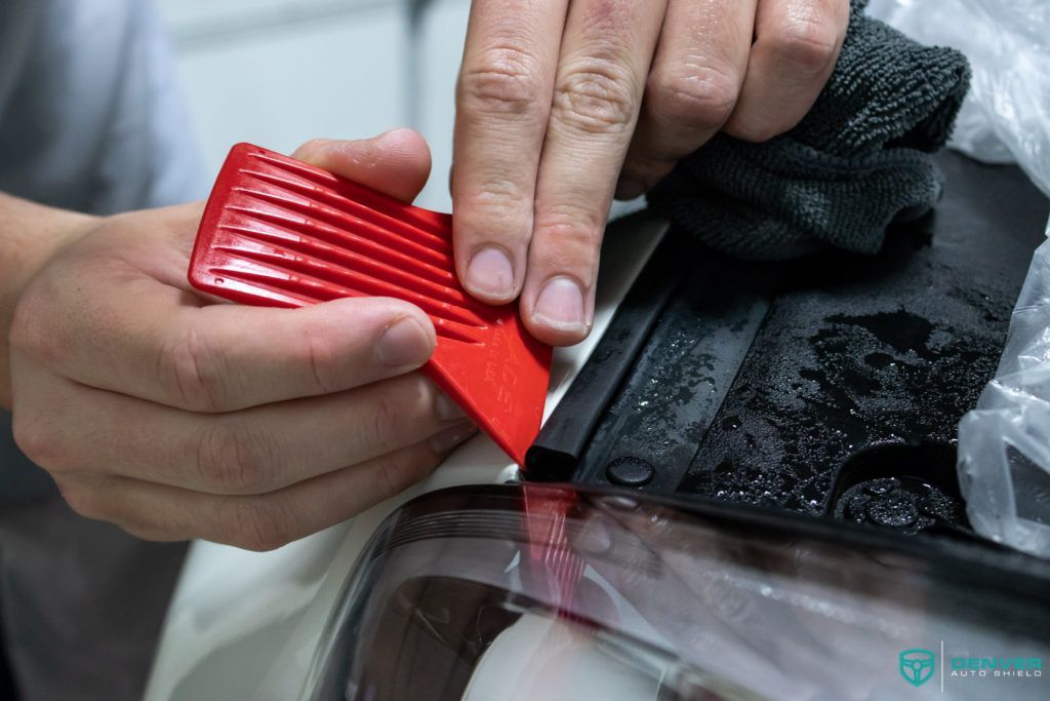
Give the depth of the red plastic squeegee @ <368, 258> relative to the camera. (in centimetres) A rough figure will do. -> 27
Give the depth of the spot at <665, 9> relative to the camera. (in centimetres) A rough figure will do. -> 31
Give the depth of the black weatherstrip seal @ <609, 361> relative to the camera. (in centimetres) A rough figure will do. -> 29
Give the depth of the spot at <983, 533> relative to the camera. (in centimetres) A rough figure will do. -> 25
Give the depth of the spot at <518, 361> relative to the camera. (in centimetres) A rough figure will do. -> 28
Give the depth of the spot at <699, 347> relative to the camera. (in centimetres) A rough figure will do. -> 30
